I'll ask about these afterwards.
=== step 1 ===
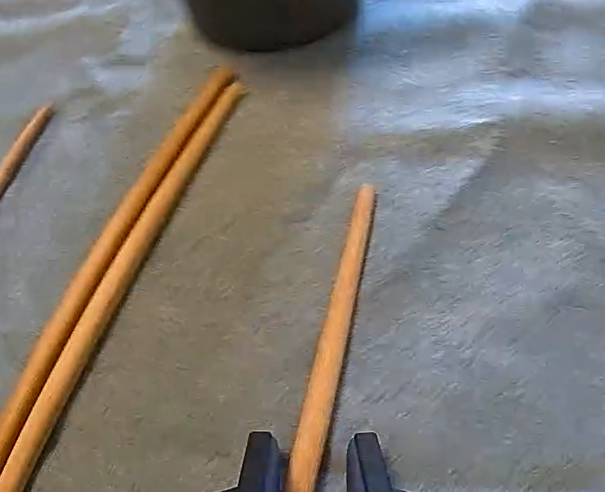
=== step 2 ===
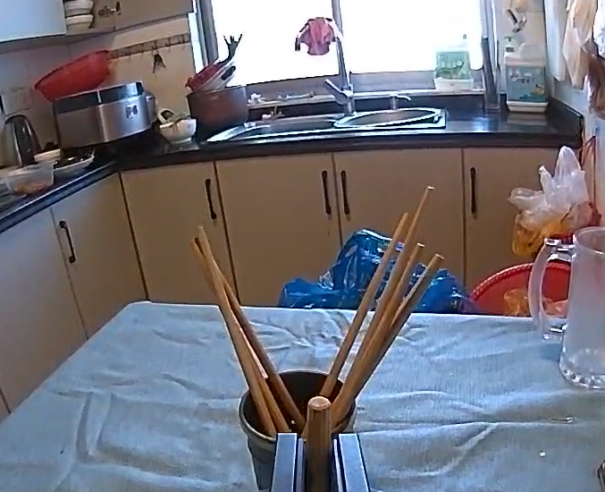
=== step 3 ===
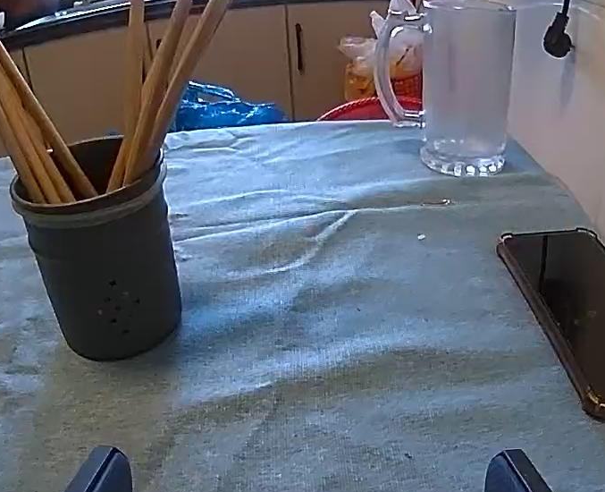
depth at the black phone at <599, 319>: 11.2 in
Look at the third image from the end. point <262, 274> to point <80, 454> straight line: 2.8 in
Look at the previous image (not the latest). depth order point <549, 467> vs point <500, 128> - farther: Point <500, 128>
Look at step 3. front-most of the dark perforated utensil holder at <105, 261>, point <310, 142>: The dark perforated utensil holder at <105, 261>
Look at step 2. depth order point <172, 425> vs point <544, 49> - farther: Point <544, 49>
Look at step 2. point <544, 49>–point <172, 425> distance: 66.4 in
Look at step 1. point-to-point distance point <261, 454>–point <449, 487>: 1.8 in
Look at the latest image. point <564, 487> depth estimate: 8.0 in
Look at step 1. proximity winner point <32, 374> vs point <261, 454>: Point <261, 454>
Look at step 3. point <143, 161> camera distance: 10.0 in
